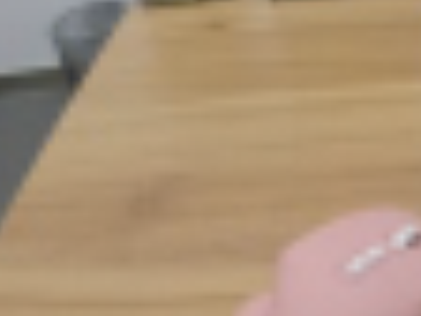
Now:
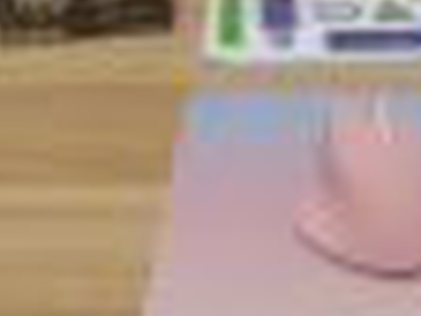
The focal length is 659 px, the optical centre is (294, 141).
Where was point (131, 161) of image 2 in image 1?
out of view
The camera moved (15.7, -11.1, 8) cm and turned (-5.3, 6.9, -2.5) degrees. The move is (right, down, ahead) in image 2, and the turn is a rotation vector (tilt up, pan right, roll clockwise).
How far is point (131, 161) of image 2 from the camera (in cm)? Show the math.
Same point in image 1: out of view, so can't triangulate
Estimated depth ~ 40.7 cm
